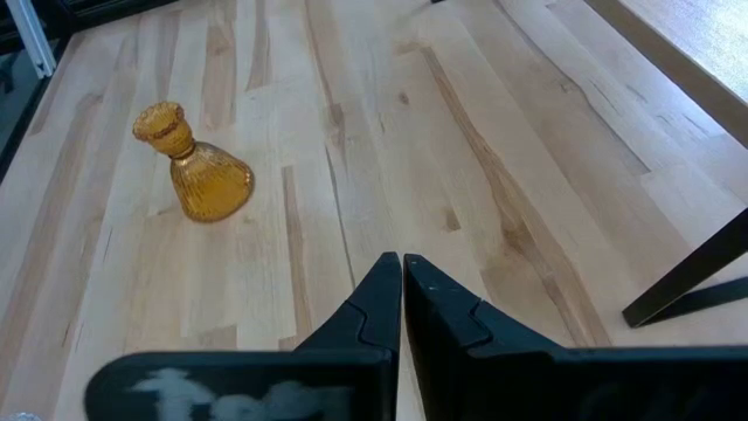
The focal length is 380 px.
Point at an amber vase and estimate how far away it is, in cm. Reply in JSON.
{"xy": [212, 177], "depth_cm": 31.3}
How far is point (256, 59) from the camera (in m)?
0.456
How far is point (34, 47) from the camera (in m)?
0.532
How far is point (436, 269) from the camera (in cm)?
9.4
